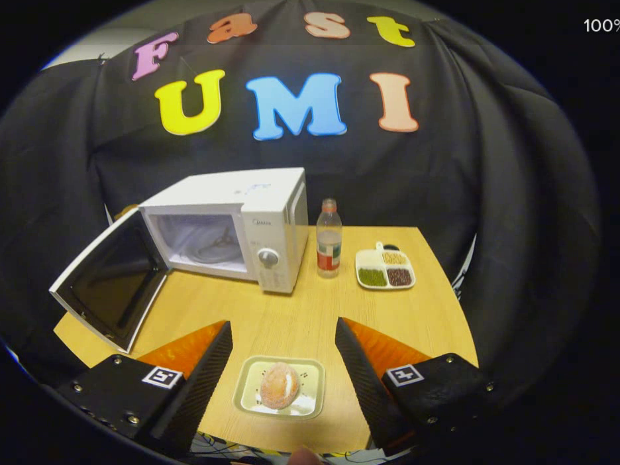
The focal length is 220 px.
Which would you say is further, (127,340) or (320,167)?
(320,167)

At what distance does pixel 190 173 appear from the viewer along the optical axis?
0.717m

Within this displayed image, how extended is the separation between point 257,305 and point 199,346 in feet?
1.293

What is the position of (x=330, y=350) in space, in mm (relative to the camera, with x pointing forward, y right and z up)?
(354, 47, -259)

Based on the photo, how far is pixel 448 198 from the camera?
2.294 ft

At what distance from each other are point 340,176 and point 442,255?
1.936 ft

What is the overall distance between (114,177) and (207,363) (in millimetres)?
1089

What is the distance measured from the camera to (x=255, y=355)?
13.38 inches

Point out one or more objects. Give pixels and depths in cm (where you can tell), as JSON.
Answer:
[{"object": "bottle", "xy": [328, 238], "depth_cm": 48.0}, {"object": "microwave oven", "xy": [228, 224]}, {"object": "divided dish", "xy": [385, 269], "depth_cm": 53.7}, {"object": "counter", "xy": [281, 310], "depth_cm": 45.1}, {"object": "food", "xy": [279, 385], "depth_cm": 25.3}, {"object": "small tray", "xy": [248, 389], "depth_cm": 26.6}]

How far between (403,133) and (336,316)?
686 mm

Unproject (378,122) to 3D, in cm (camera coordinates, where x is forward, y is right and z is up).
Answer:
(60.8, 24.7, 42.1)

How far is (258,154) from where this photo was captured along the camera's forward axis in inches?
26.76

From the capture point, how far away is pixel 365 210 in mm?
761

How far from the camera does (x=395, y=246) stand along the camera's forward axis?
632mm

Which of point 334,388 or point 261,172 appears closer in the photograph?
point 334,388

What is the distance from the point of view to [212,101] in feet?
1.850

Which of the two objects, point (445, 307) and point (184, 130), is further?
point (184, 130)

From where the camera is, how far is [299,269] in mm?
581
